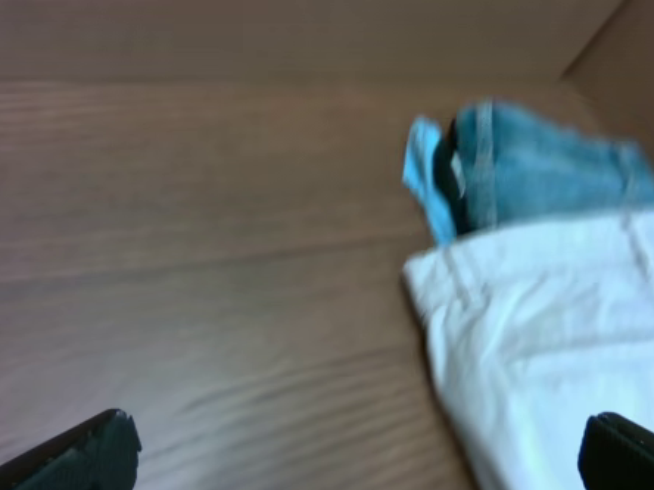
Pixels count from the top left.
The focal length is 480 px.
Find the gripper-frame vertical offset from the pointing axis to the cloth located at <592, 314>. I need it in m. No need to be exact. down by 0.09
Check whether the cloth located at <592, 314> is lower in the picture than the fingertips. no
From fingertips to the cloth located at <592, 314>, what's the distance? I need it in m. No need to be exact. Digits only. 0.27
